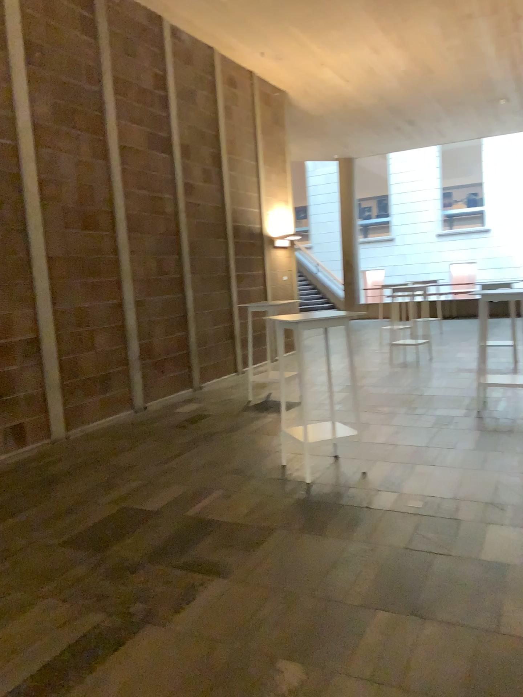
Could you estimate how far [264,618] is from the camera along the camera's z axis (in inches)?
98.8

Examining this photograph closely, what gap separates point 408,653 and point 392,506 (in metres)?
1.40

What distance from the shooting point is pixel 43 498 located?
4086 millimetres

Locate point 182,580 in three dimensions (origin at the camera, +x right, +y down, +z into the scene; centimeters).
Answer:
(-40, 116, 288)

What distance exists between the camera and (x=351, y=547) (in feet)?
10.2

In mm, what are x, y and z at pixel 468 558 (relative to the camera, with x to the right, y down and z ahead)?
(1037, 1066, 2914)

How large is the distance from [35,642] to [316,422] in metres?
2.66

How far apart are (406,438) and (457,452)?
0.47 metres

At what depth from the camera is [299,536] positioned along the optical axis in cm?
328

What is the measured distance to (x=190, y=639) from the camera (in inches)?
94.5

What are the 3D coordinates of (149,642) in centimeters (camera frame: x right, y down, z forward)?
(-47, 123, 241)

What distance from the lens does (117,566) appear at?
10.0 feet

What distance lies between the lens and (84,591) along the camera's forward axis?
2.83 m

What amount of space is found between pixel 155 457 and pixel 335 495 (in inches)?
69.1

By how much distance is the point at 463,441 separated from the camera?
4648 millimetres

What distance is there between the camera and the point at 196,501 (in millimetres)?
3902
